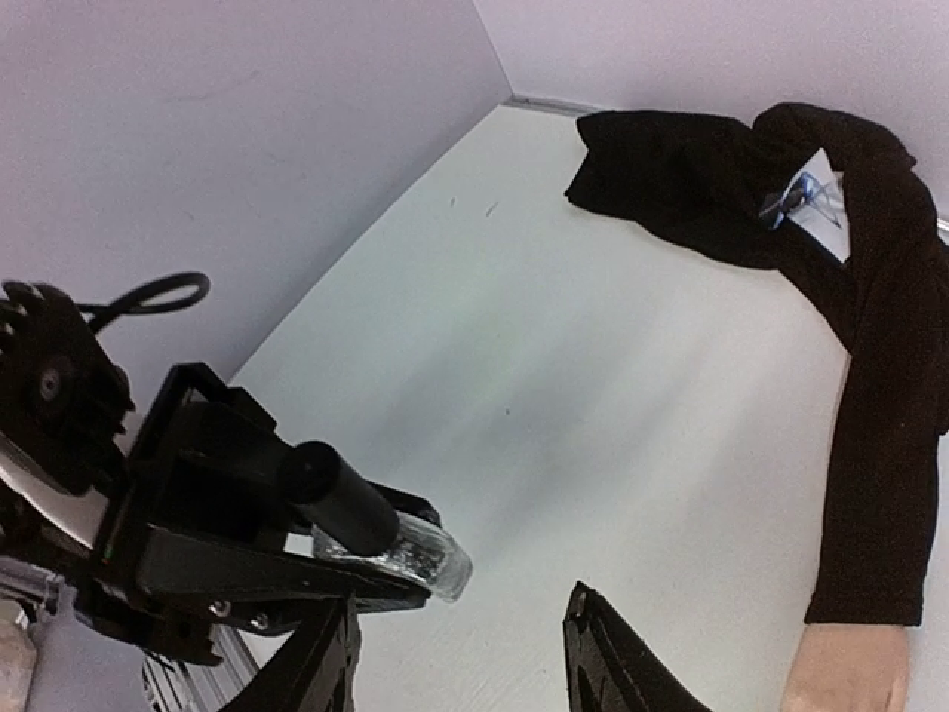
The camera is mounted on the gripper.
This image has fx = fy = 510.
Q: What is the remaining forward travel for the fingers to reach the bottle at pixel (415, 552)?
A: about 2.6 cm
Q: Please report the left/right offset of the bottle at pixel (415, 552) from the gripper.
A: 1.4 cm left
